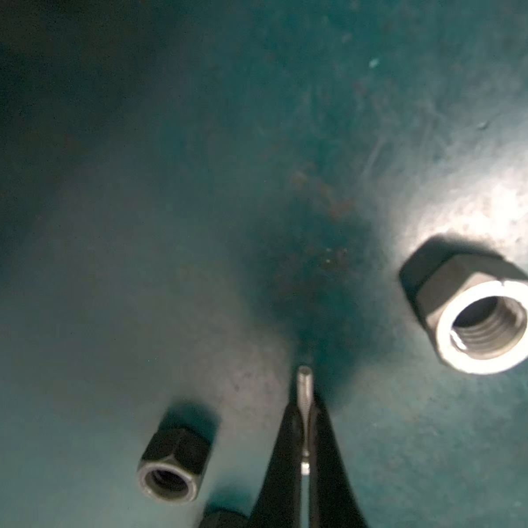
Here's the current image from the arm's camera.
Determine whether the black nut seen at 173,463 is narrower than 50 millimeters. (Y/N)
Y
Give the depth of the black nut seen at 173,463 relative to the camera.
~9.3 centimeters
